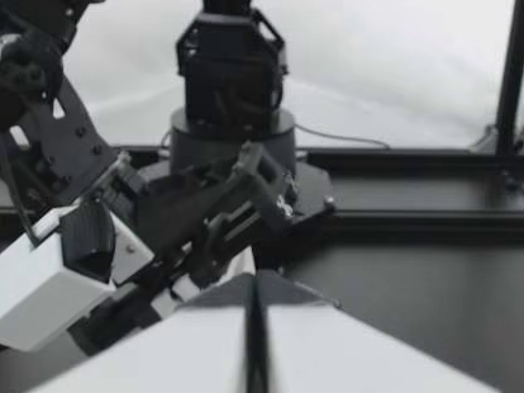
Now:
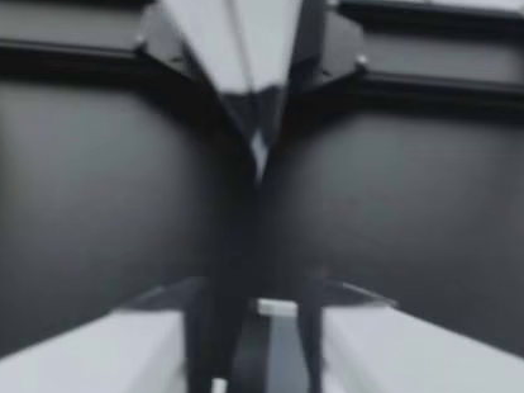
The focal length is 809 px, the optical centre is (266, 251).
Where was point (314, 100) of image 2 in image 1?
[292, 238]
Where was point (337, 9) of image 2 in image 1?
[305, 160]
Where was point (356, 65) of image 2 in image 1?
[326, 205]
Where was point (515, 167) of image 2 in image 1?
[476, 281]
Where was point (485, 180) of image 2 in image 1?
[450, 294]
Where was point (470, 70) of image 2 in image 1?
[429, 202]
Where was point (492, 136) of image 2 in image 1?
[454, 256]
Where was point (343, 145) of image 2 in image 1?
[321, 274]
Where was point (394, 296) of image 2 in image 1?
out of view
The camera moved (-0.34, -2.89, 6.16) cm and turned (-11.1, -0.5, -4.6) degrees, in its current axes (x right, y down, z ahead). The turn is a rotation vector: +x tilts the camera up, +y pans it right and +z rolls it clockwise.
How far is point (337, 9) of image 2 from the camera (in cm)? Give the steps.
In image 1: (305, 160)
Lens distortion: small
Without the rotation = (305, 160) rotated by (11.1, 0.5, 4.6) degrees = (328, 0)
Parallax in x = 328 − 337 = -9 px, too small to triangulate
Estimated depth ≈ 79.3 cm
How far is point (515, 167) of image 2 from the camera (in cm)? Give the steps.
In image 1: (476, 281)
Lens distortion: small
Without the rotation = (476, 281) rotated by (11.1, 0.5, 4.6) degrees = (489, 141)
Parallax in x = 489 − 515 = -26 px
Pixels from centre = 489 − 266 = 223 px
Depth = (focal length × move right − pixels from centre × move ahead) / parallax = (809 × (-0.34) − 223 × 6.16) / (-26) = (-275.06 − 1373.68) / (-26) = -1648.74 / (-26) = 63.4 cm
